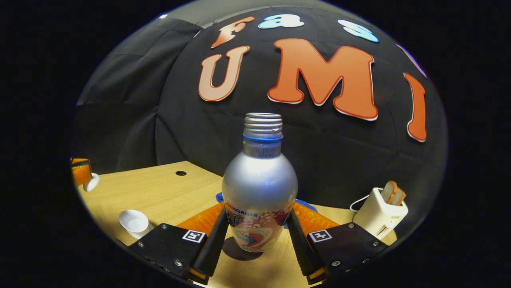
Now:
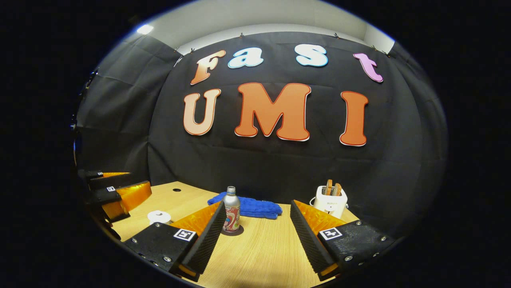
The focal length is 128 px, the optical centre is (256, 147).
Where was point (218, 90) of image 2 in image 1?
[246, 47]
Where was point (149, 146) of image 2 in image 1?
[158, 118]
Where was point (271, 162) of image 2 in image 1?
[320, 146]
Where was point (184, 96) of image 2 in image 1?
[202, 60]
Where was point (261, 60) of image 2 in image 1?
[301, 23]
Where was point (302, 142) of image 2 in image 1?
[368, 122]
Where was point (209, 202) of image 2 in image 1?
[218, 197]
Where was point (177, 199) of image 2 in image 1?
[175, 188]
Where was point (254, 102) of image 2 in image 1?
[299, 58]
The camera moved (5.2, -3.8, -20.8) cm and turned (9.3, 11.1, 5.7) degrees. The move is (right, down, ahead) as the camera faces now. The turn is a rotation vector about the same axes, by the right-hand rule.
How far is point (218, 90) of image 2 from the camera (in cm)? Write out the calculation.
In image 1: (246, 47)
Lens distortion: too large to triangulate
Depth ≈ 65.2 cm
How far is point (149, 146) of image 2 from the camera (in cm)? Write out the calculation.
In image 1: (158, 118)
Lens distortion: too large to triangulate
Depth ≈ 71.7 cm
